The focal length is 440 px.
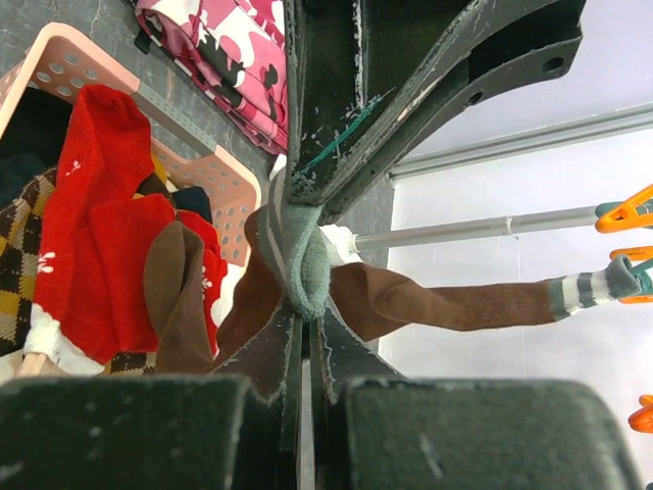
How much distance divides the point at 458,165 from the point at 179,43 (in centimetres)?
67.2

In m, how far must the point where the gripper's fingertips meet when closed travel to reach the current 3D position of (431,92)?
0.082

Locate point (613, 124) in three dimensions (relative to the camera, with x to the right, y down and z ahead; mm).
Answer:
(508, -214, 792)

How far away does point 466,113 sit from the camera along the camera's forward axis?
33.35 inches

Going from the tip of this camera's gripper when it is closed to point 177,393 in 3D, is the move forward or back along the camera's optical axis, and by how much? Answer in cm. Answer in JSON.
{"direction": "back", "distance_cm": 11.7}

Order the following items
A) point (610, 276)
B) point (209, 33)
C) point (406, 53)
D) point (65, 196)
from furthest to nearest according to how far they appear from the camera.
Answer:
point (209, 33)
point (610, 276)
point (65, 196)
point (406, 53)

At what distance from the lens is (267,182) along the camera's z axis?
560mm

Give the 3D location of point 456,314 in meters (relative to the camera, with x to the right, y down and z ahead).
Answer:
(0.098, 0.053, 0.338)

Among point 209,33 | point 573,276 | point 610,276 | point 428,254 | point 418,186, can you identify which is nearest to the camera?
point 610,276

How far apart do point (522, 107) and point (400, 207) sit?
11.91 inches

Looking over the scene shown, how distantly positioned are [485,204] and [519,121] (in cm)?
16.7

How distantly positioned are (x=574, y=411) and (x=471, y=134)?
0.930m

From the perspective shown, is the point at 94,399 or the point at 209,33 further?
the point at 209,33

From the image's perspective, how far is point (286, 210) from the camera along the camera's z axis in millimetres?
139

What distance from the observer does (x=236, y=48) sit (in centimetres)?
48.7

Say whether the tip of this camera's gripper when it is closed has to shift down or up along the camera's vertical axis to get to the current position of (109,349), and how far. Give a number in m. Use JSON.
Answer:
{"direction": "down", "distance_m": 0.041}

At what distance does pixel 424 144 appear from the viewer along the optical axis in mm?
938

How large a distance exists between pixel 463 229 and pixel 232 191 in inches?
12.42

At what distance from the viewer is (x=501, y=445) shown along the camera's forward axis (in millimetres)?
31

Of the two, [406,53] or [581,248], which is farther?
[581,248]

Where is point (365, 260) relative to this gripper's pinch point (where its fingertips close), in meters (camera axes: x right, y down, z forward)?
(0.076, 0.011, 0.641)

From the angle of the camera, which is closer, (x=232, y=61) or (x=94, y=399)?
(x=94, y=399)

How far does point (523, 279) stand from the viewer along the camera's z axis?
764 mm

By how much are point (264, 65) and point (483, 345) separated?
55.3 cm

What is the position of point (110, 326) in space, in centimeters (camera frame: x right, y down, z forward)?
(-12.1, 4.5, 24.2)

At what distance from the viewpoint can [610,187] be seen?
0.769 metres

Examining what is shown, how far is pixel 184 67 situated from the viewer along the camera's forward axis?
45.2 centimetres
